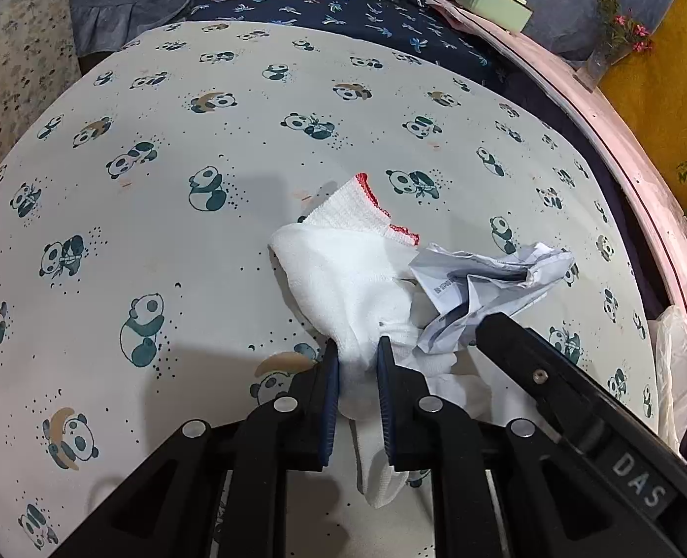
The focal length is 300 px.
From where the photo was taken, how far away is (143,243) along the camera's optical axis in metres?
0.126

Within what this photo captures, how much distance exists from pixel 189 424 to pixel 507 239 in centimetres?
20.4

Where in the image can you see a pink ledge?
[627,170]

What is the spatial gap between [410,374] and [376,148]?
156 mm

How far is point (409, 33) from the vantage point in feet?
1.433

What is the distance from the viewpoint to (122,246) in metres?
0.122

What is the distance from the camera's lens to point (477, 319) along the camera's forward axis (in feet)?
0.399

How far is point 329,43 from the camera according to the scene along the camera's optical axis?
265 millimetres

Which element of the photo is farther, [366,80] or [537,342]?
[366,80]

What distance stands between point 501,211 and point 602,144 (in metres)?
0.391

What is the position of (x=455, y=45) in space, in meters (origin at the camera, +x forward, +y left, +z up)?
(0.489, -0.243, 0.515)

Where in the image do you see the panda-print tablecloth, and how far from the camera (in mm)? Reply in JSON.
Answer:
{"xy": [160, 223], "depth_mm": 132}

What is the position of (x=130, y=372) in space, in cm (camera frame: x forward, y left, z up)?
(10.2, 9.1, -4.0)

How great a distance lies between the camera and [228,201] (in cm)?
14.7

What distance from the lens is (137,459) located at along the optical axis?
0.087m

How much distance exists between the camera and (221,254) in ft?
0.441

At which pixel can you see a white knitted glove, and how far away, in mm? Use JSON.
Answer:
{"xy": [345, 268], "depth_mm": 121}

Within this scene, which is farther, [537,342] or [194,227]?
[194,227]

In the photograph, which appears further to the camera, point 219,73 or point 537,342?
point 219,73

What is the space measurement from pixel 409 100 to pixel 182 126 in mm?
192
